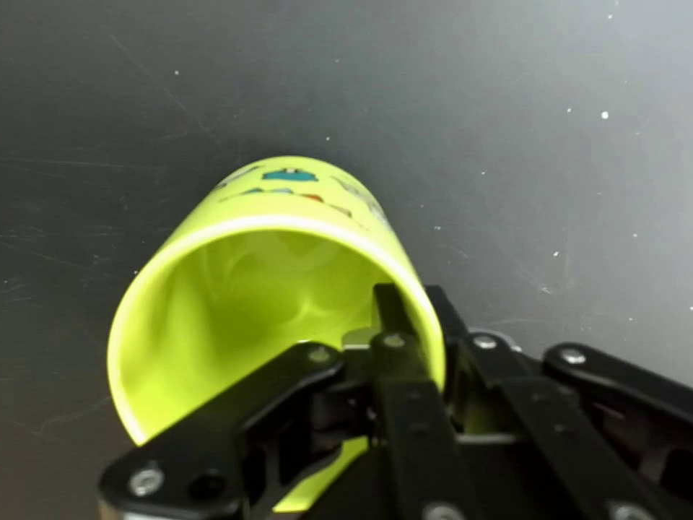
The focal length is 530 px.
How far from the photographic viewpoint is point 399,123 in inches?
8.59

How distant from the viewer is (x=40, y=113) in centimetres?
21.1

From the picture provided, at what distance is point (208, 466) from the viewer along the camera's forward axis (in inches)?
3.38

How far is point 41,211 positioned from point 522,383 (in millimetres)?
210

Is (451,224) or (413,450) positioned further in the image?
(451,224)

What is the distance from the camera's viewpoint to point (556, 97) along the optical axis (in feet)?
0.714

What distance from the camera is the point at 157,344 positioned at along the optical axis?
0.157 metres

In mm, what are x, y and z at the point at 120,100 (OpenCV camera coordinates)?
(-92, -65, 210)

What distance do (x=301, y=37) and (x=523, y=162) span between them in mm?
104

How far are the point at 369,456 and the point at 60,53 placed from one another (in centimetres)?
19.8

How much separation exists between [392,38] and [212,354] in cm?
13.9

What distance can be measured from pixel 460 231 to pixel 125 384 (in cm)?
15.3

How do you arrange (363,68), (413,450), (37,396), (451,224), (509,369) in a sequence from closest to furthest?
(413,450) < (509,369) < (363,68) < (451,224) < (37,396)

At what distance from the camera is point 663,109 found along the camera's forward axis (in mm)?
221

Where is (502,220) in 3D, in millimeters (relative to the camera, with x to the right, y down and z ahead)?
(67, -17, 234)

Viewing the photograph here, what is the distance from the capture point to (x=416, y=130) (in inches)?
8.65

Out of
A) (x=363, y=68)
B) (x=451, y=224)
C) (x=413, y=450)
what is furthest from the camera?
(x=451, y=224)

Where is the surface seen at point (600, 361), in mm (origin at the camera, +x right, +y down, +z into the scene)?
(57, 23, 122)

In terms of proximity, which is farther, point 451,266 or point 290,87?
point 451,266

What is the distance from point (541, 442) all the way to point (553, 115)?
0.167m

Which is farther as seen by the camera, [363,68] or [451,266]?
[451,266]

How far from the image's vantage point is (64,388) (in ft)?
0.833

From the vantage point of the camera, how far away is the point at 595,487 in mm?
76
